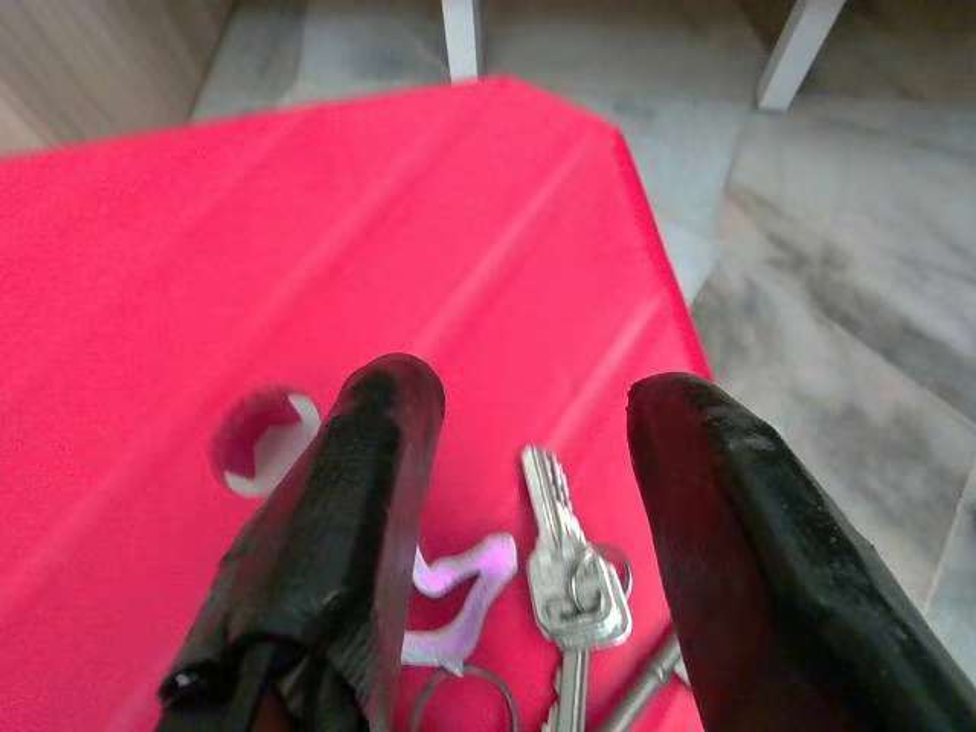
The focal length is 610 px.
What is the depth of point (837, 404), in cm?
61.7
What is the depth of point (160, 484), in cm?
15.2
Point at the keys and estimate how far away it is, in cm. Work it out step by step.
Position in the image: (569, 577)
Edges: (530, 590), (632, 584)
Span in the image = √((632 - 530)² + (590 - 584)²) = 102 px
Real span ≈ 2.4 cm
Distance = focal length · real span / span in the image = 610 · 2.4 / 102 = 14.4 cm
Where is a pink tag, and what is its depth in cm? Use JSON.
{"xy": [487, 560], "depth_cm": 13.8}
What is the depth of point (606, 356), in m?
0.17
